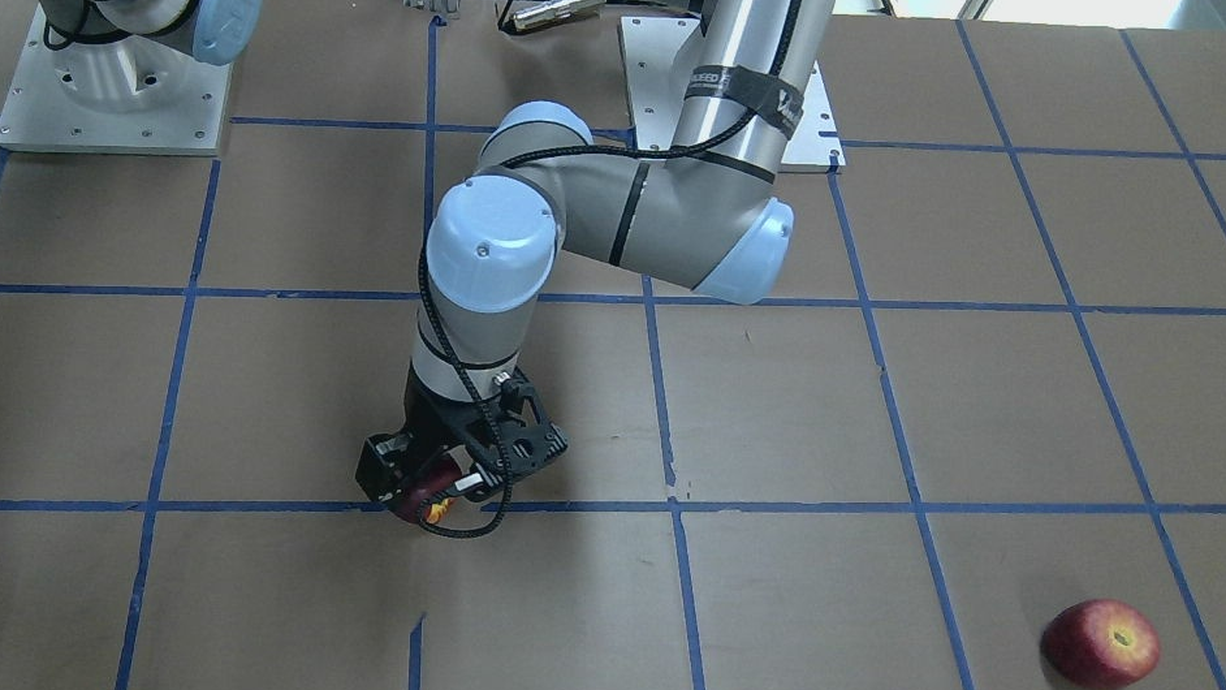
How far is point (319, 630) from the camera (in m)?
0.794
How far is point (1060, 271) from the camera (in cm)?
103.0
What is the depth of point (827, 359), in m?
0.954
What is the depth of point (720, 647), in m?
0.801
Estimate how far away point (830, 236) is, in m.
1.038
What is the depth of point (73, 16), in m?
0.962
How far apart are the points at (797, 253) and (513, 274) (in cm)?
59.5
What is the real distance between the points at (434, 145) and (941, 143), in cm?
62.4
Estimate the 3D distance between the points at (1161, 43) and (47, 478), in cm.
147.8
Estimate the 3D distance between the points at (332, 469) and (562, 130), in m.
0.404
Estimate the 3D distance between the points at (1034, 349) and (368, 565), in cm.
74.1
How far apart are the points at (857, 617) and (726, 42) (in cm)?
52.5
